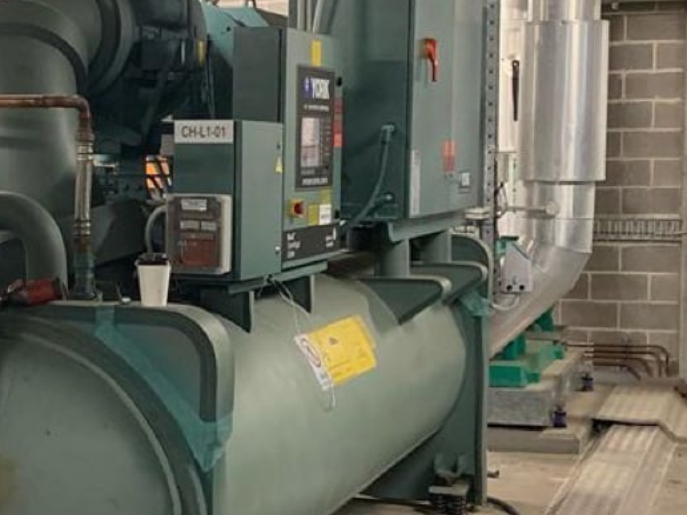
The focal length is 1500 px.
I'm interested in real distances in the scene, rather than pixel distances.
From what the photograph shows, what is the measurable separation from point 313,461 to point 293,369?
225 millimetres

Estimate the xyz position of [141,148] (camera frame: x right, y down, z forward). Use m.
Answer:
(-0.56, -0.30, 4.15)

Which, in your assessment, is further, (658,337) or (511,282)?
(658,337)

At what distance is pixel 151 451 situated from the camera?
2671 mm

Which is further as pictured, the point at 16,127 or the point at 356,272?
the point at 356,272

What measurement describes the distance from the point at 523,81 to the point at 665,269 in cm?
212

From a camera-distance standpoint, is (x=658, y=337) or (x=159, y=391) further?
(x=658, y=337)

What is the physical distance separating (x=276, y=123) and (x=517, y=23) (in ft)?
13.0

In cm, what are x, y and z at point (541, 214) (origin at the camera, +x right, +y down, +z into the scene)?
(85, -18, 670)

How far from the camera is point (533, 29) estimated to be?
21.4ft

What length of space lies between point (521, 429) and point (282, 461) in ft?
11.2

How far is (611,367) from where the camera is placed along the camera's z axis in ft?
27.3

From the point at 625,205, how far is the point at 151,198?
488cm

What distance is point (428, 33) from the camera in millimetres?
4572

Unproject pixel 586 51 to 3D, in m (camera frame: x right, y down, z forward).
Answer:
(1.00, -0.86, 6.48)

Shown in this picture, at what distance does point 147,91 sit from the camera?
3971mm

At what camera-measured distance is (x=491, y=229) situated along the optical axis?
564cm

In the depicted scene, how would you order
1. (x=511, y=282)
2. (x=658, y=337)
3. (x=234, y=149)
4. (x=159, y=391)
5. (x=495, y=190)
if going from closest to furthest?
(x=159, y=391) → (x=234, y=149) → (x=495, y=190) → (x=511, y=282) → (x=658, y=337)

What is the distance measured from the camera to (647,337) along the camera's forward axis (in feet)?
27.2

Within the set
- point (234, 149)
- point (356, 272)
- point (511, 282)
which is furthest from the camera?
point (511, 282)

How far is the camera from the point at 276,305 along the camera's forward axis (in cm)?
369

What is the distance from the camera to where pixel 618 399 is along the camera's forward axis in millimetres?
7527

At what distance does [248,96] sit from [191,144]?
0.39 metres
